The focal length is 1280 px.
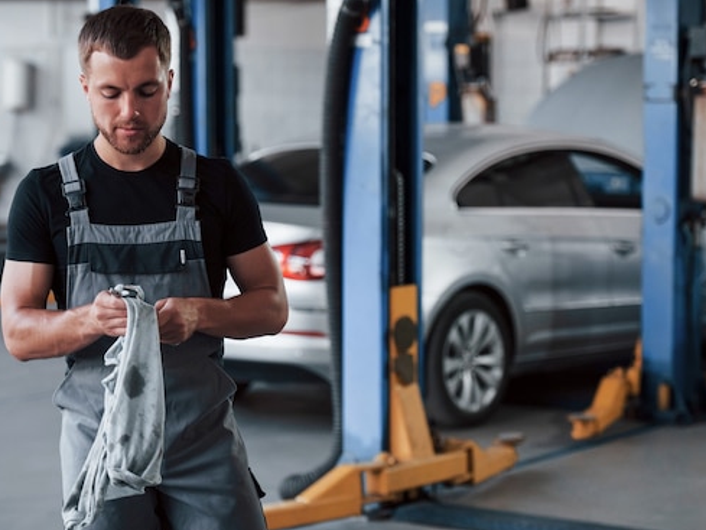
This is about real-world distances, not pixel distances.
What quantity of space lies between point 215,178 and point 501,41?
15610 mm

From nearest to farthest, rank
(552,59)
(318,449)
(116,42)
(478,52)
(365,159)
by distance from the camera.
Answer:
(116,42)
(365,159)
(318,449)
(478,52)
(552,59)

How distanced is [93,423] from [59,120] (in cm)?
1529

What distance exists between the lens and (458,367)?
638 cm

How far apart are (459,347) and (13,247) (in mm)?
4194

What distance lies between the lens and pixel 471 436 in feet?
20.9

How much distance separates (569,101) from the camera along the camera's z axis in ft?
36.5

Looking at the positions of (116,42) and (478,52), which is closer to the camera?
(116,42)

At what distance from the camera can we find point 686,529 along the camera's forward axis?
4860 millimetres

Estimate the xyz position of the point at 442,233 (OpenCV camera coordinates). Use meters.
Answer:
(0.44, -0.16, 6.39)

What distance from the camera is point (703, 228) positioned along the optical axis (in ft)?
23.4

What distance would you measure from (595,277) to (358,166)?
8.30 feet

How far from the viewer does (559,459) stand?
6.03 metres

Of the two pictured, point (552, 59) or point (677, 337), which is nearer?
point (677, 337)

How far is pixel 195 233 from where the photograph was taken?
238 cm

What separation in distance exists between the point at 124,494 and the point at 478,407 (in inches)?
172

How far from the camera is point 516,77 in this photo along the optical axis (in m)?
17.5

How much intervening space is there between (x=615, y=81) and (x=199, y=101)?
4.86 meters

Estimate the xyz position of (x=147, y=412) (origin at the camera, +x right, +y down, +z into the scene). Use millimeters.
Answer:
(-360, 258, 2241)

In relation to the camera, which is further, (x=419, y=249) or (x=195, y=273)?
(x=419, y=249)

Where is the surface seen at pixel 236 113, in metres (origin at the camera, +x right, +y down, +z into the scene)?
(-0.66, -0.86, 7.25)

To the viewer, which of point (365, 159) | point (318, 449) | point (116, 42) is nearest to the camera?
point (116, 42)

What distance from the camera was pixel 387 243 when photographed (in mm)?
5029
